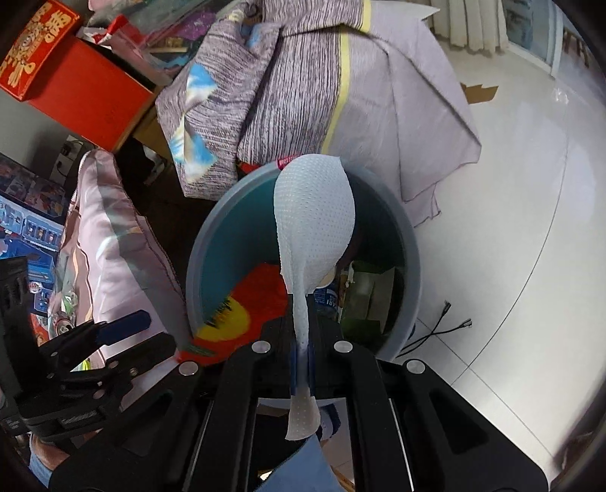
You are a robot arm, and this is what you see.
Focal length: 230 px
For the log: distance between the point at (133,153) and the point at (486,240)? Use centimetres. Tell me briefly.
Around 95.0 cm, point to point.
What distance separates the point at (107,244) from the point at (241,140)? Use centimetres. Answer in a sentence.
My estimate is 22.0 cm.
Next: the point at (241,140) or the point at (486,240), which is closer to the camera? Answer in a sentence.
The point at (241,140) is nearer.
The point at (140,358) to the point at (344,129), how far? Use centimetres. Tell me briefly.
Close to 29.7 cm.
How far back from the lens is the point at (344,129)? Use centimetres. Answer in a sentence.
It's about 25.2 cm away.
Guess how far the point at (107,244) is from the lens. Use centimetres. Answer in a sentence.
Its depth is about 22.8 cm.
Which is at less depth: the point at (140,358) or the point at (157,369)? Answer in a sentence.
I'd say the point at (140,358).
